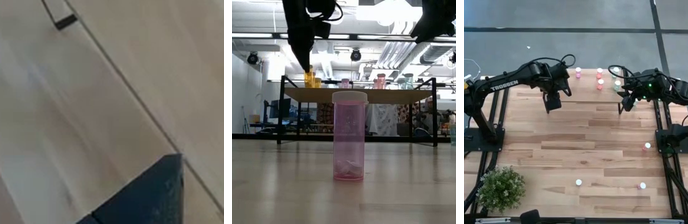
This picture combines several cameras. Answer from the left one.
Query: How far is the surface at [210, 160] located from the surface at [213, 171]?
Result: 0.007 m
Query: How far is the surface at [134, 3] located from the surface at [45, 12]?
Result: 0.239 m
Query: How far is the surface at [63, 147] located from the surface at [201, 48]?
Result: 0.201 m
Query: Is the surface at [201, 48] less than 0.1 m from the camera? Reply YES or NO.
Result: NO
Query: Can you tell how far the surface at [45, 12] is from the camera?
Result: 0.537 m
